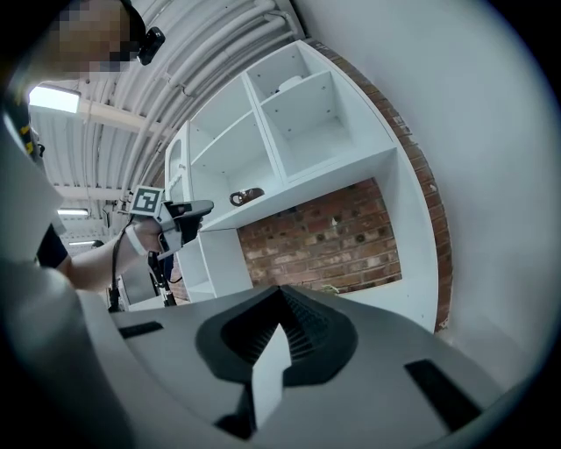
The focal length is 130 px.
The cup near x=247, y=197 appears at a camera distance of 0.444 meters.
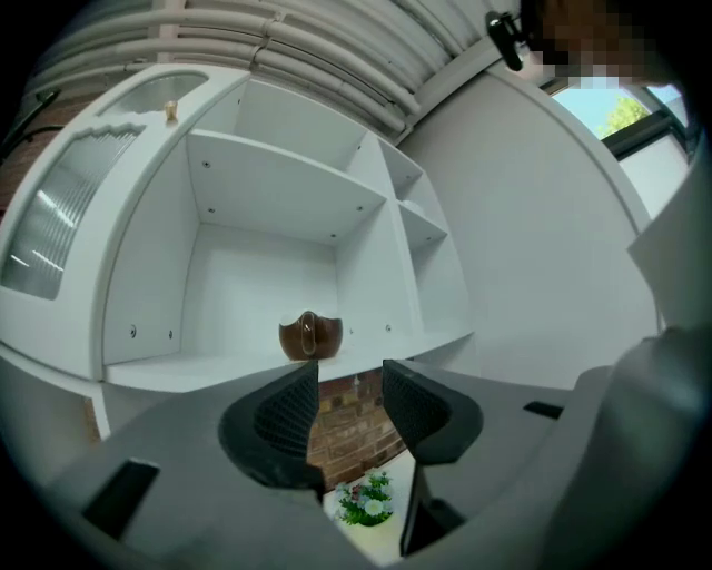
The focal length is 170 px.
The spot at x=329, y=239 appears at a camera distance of 0.487 meters.
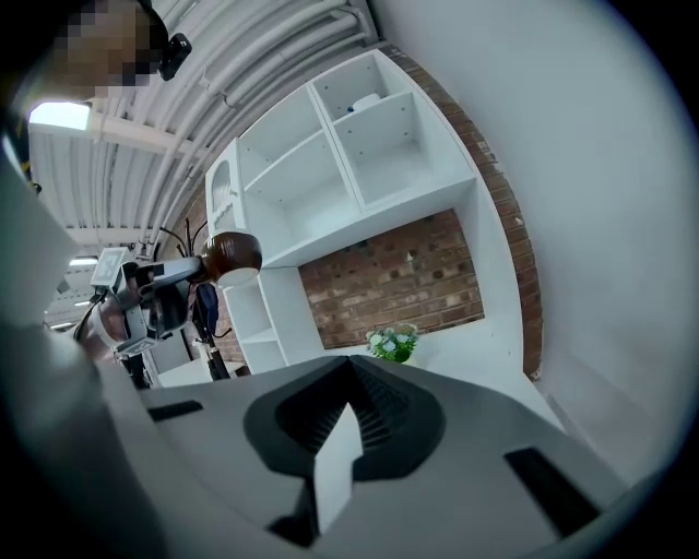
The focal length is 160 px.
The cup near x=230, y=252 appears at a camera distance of 0.215 meters.
